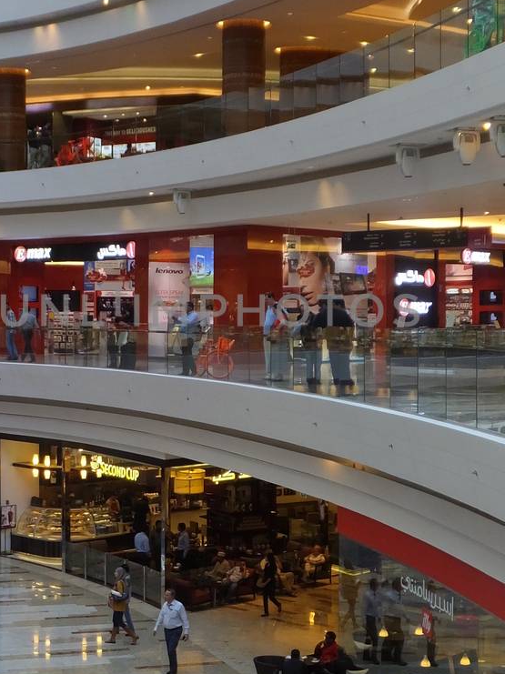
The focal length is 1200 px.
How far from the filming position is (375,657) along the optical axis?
18.6m

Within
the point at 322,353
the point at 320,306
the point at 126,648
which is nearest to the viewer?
the point at 322,353

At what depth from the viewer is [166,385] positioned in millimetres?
22111

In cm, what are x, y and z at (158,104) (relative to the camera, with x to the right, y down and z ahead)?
(-268, -665, 3407)

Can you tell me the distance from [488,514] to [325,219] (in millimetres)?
13016

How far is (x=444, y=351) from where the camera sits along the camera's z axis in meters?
13.4

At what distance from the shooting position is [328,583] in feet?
89.1

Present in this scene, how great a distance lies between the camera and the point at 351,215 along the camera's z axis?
23.5 meters

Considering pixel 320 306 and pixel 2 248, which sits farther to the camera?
pixel 2 248

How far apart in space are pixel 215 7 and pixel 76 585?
43.2ft

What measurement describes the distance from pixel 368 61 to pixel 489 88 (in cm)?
432

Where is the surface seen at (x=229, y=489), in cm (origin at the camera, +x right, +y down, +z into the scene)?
(-52, 345, 2726)

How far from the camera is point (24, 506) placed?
30874 millimetres

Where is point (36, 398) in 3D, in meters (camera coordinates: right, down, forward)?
(-4.93, 1.41, 27.30)

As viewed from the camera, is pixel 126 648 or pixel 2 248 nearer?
pixel 126 648

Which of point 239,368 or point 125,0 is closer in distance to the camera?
point 239,368

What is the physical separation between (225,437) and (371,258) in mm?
7689

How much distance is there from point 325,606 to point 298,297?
21.7 feet

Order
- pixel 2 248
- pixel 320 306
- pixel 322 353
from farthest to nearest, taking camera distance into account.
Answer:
pixel 2 248
pixel 320 306
pixel 322 353

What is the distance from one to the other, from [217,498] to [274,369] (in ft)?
30.0

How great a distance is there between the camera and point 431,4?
2783 cm

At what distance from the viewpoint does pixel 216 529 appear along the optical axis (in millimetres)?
27127

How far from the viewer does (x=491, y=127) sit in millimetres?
15596
